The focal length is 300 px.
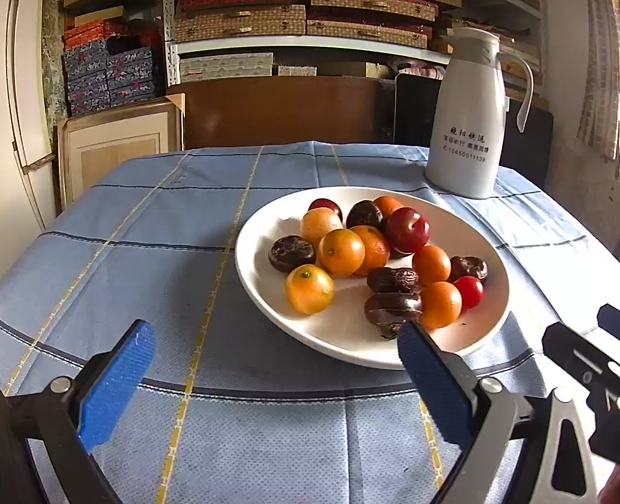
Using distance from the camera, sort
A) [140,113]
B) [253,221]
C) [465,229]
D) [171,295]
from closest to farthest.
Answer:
[171,295] → [253,221] → [465,229] → [140,113]

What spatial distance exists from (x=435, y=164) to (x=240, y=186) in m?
0.346

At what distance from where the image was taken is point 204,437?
0.147 metres

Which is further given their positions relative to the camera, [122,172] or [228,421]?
[122,172]

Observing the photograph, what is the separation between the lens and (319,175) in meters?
0.506

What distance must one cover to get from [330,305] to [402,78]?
1.136m

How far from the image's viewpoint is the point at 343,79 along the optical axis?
1074 millimetres

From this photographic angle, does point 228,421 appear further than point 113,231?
No

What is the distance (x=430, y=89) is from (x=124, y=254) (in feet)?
4.083

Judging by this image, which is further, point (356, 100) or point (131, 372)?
point (356, 100)

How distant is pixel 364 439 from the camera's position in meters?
0.155

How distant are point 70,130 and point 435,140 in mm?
1417

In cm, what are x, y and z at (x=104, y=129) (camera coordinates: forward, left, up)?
(96.8, 86.6, 52.4)

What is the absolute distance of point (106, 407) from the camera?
0.205 feet

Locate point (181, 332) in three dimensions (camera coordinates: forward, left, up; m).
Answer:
(0.214, 0.100, -0.065)

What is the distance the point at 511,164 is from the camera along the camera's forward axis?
3.939 feet

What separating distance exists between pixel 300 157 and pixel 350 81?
0.751 metres

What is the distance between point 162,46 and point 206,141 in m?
0.492

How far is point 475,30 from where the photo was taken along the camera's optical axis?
33.2 centimetres

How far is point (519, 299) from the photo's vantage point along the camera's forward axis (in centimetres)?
25.8

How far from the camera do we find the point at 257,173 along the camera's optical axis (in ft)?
1.629

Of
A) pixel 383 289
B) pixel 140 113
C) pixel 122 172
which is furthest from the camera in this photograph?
pixel 140 113

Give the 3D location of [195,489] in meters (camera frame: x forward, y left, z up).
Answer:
(0.117, 0.058, -0.134)
